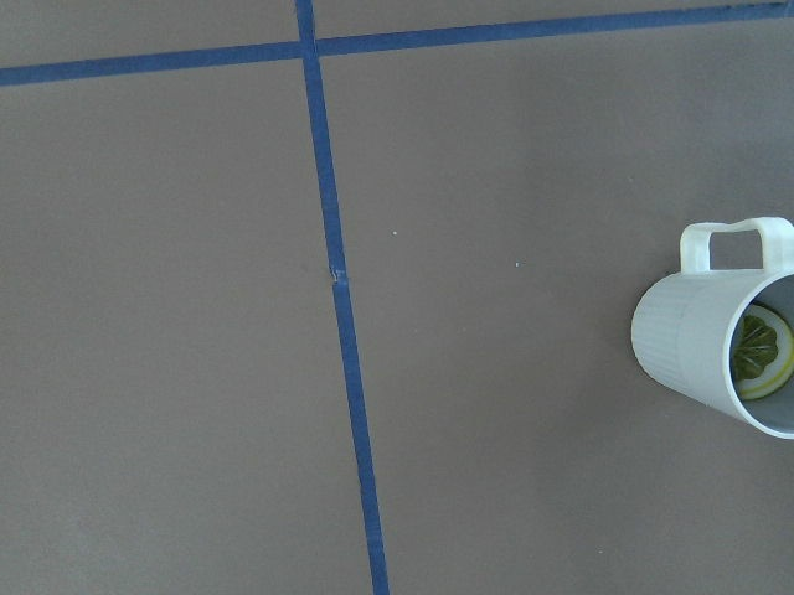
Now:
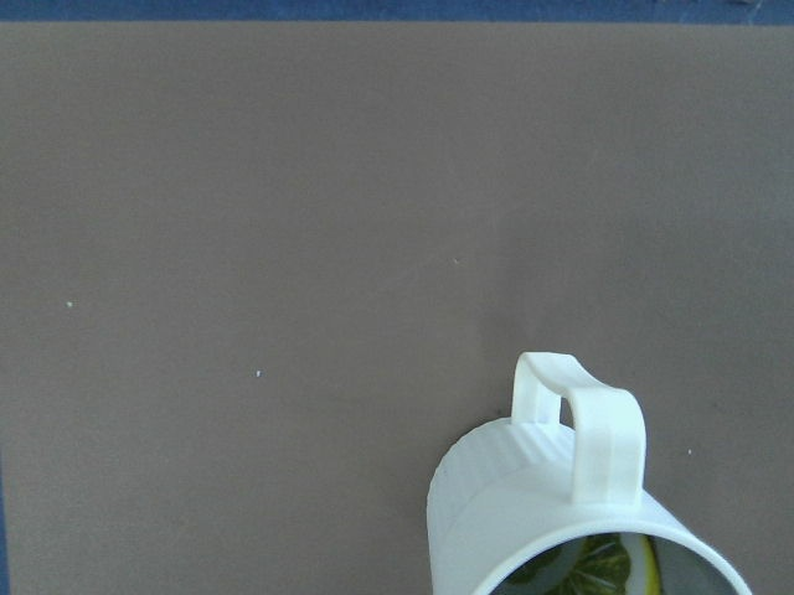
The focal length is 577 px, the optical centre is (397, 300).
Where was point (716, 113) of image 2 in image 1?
[773, 74]
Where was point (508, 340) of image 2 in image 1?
[667, 226]
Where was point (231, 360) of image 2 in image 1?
[499, 257]
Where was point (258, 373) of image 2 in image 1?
[517, 264]
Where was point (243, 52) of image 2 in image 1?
[494, 61]
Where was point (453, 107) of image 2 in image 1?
[622, 83]
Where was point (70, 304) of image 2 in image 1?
[394, 233]
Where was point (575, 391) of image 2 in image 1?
[752, 220]
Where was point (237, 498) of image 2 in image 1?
[510, 348]
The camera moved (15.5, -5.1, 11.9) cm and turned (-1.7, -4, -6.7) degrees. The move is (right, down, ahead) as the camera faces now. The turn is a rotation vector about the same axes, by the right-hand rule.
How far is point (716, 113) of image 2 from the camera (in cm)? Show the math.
Same point in image 1: (773, 74)
Lens distortion: small
Corrected for the turn = (773, 74) rotated by (1.7, 4, 6.7) degrees = (865, 93)
Disparity in x = 865 - 716 = 149 px
Pixels from centre = 865 - 397 = 468 px
Depth = (focal length * move right - pixels from centre * move ahead) / disparity = (577 * 15.5 - 468 * 11.9) / 149 = (8943.5 - 5569.2) / 149 = 3374.3 / 149 = 22.6 cm
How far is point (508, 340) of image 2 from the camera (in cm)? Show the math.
Same point in image 1: (667, 226)
Lens distortion: small
Corrected for the turn = (667, 226) rotated by (1.7, 4, 6.7) degrees = (727, 241)
Disparity in x = 727 - 508 = 219 px
Pixels from centre = 727 - 397 = 330 px
Depth = (focal length * move right - pixels from centre * move ahead) / disparity = (577 * 15.5 - 330 * 11.9) / 219 = (8943.5 - 3927) / 219 = 5016.5 / 219 = 22.9 cm
